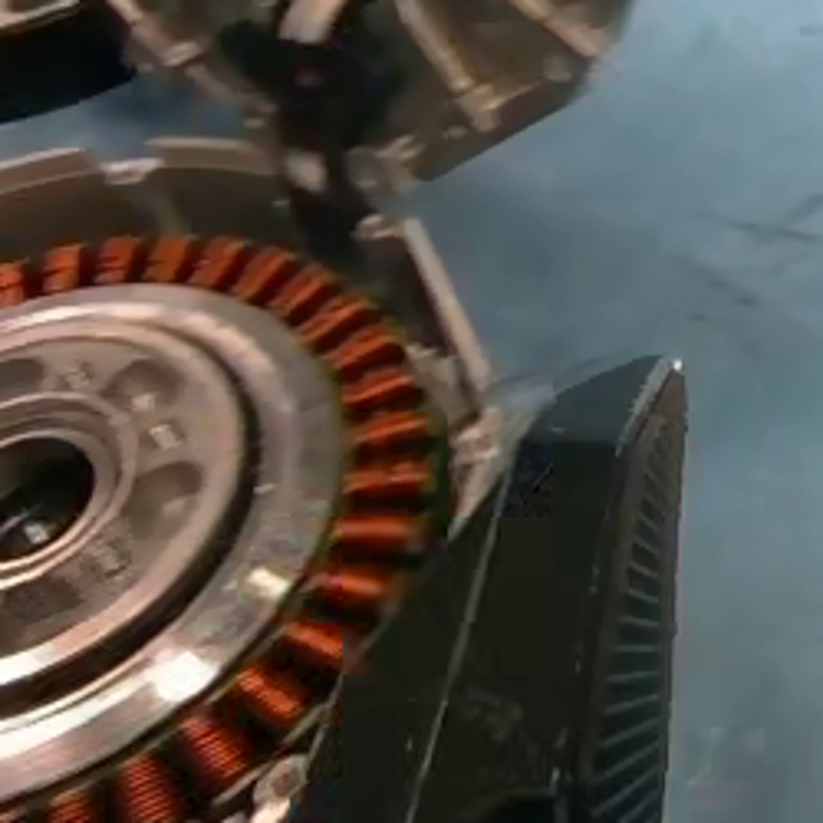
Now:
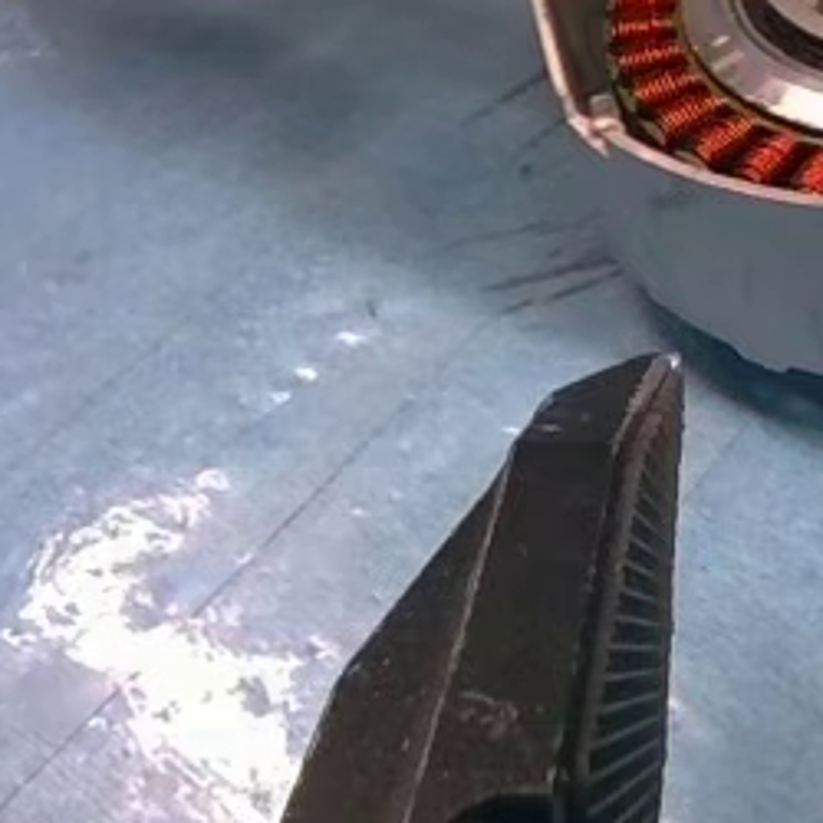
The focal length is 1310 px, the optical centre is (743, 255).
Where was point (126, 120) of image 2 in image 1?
out of view
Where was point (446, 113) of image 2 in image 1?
out of view
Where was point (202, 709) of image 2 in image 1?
out of view
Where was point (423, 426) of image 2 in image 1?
out of view
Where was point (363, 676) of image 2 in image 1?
on the gripper
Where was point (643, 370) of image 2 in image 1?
on the gripper
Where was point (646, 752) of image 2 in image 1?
on the gripper
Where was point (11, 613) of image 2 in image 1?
out of view
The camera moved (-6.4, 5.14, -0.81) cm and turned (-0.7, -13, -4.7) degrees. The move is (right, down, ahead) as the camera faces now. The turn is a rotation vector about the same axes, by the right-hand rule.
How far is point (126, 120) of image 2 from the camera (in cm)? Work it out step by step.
Match in image 1: out of view, so can't triangulate
Depth ~ 20.1 cm
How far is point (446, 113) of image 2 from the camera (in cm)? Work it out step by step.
Match in image 1: out of view, so can't triangulate
Depth ~ 18.9 cm
